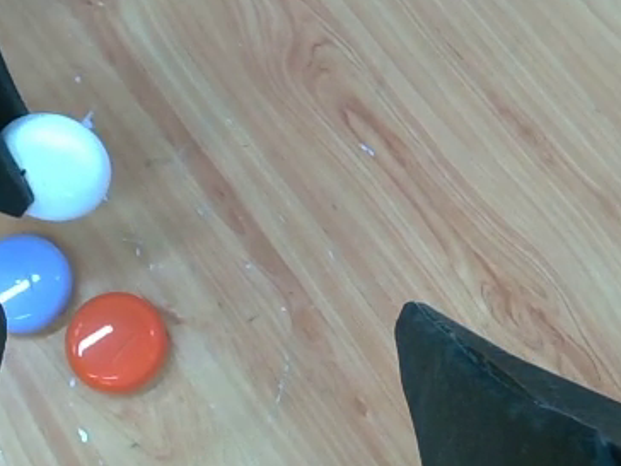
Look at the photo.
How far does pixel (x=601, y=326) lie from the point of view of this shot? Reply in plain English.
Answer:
From where the picture was taken, pixel (x=601, y=326) is about 15.3 inches away.
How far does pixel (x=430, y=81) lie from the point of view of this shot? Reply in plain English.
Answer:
From where the picture was taken, pixel (x=430, y=81) is about 16.1 inches away.
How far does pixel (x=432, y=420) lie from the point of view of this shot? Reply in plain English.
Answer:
From where the picture was taken, pixel (x=432, y=420) is about 5.1 inches away.
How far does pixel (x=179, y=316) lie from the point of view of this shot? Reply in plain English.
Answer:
From where the picture was taken, pixel (x=179, y=316) is about 13.4 inches away.
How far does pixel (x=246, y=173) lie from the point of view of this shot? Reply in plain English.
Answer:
From where the picture was taken, pixel (x=246, y=173) is about 14.5 inches away.
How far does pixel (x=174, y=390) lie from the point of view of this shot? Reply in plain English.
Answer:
From where the picture was taken, pixel (x=174, y=390) is about 13.0 inches away.
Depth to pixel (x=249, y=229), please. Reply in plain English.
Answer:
Relative to the camera, pixel (x=249, y=229) sits at a depth of 14.2 inches.
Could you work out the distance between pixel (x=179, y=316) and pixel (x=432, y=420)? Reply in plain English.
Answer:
The actual distance between pixel (x=179, y=316) and pixel (x=432, y=420) is close to 9.0 inches.
